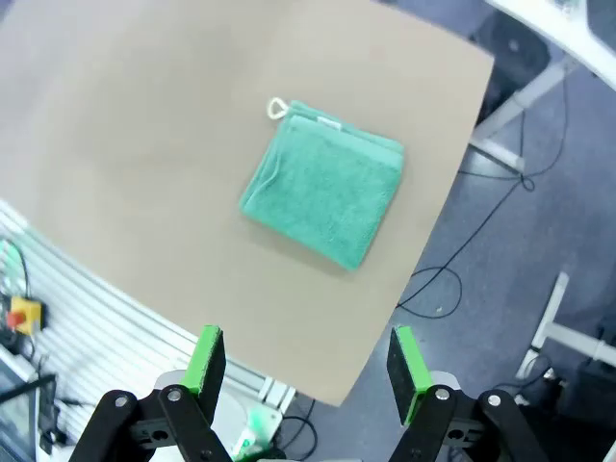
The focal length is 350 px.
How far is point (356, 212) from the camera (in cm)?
44.6
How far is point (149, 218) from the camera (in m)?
0.491
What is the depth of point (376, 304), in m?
0.467
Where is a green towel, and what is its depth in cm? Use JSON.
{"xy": [325, 180], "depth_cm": 45.3}
